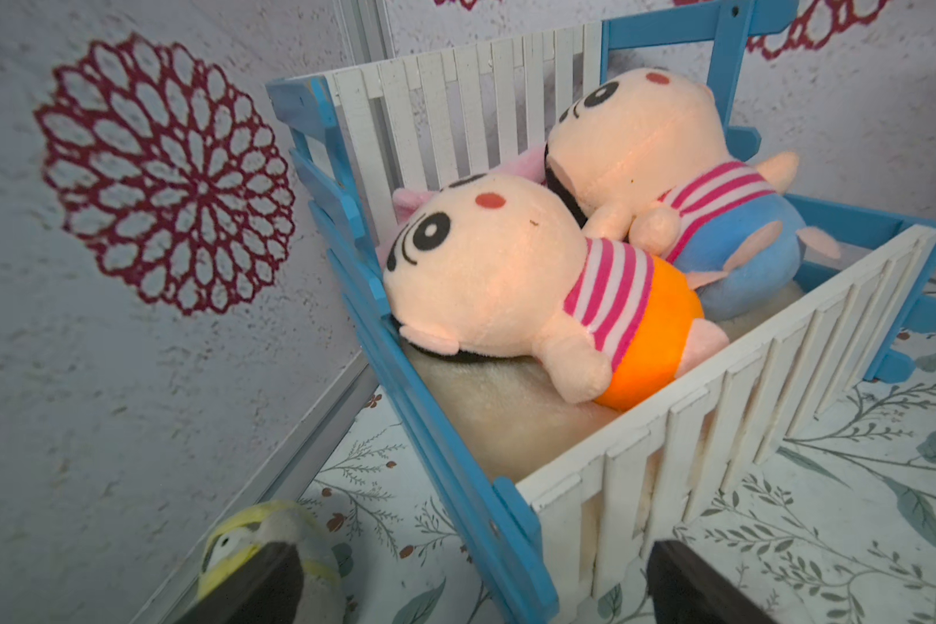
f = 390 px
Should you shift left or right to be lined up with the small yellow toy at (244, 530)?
Looks like left.
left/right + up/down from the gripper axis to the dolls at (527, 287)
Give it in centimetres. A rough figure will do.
It's 2 centimetres to the right and 3 centimetres up in the gripper's frame.
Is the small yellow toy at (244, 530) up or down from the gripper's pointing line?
It's down in the gripper's frame.
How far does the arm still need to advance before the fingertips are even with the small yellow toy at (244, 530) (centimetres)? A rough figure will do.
About 6 centimetres, forward only.
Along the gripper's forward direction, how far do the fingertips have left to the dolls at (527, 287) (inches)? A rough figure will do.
Estimated 4 inches.
